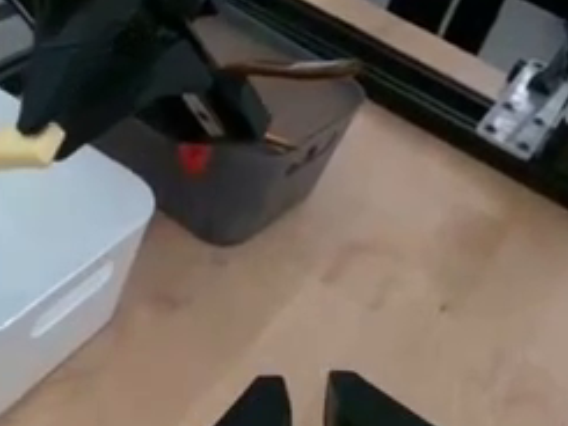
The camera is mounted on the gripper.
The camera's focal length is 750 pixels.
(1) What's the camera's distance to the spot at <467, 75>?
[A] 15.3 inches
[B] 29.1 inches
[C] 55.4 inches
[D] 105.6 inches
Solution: B
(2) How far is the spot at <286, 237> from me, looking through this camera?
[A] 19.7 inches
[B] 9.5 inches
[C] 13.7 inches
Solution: A
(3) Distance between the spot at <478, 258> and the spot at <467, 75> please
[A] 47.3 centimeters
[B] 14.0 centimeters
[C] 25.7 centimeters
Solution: C
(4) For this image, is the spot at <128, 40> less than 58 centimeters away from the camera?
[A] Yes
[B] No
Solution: A
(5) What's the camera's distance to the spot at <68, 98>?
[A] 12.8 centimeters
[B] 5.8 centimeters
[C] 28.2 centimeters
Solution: C
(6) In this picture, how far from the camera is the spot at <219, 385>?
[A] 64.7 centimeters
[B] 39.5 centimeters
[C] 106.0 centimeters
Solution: B
